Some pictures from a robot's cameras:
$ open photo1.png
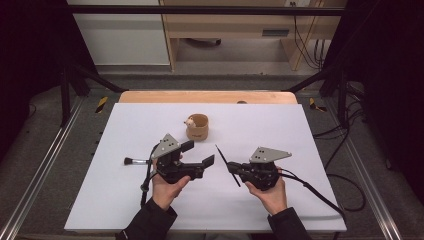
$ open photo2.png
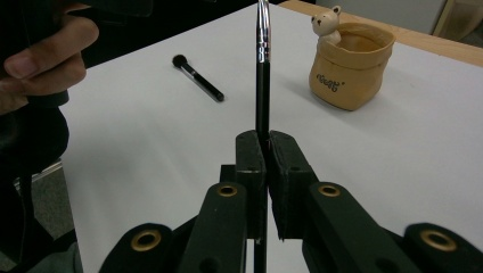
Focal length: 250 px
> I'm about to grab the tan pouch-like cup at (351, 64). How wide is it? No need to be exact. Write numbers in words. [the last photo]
eight centimetres
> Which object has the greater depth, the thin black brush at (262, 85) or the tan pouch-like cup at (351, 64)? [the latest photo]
the tan pouch-like cup
